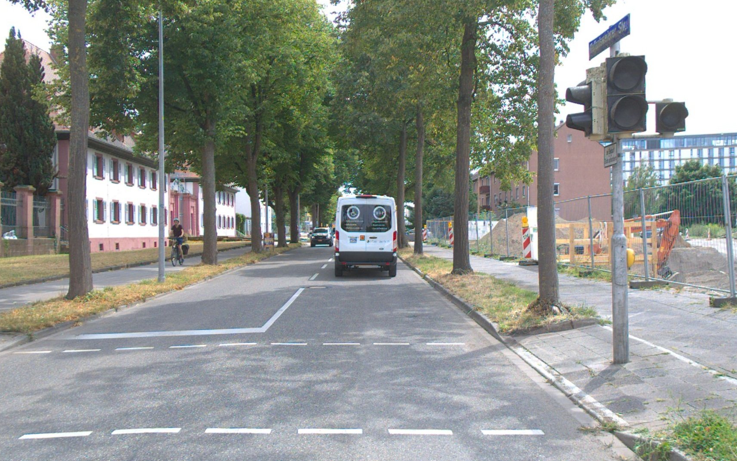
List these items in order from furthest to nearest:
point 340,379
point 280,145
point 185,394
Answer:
point 280,145 → point 340,379 → point 185,394

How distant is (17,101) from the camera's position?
3923cm

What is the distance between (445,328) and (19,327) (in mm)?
6619

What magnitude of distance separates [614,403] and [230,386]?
11.8 ft

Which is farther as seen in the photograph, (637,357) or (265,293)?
(265,293)

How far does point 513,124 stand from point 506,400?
12.8m

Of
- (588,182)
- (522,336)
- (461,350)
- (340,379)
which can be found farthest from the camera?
(588,182)

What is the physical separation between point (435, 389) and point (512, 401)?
30.5 inches

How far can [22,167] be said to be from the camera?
3951 centimetres

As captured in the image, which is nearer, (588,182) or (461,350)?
(461,350)

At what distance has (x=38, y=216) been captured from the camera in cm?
4045

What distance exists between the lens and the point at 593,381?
6.90 m

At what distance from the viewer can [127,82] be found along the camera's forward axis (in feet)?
59.6

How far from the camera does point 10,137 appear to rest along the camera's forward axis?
3895 centimetres

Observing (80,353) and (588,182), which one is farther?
(588,182)

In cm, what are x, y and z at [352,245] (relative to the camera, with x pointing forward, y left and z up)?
(2111, 49, -43)

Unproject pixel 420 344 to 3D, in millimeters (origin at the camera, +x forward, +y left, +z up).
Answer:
(9458, -718, -1477)

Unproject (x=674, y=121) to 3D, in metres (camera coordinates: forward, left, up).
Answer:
(7.25, -3.21, 1.09)

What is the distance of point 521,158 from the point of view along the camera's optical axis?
21.2 metres

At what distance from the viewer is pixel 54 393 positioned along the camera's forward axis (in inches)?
278

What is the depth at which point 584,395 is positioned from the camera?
254 inches

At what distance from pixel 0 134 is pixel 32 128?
67.8 inches

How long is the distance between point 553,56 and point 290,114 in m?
30.7
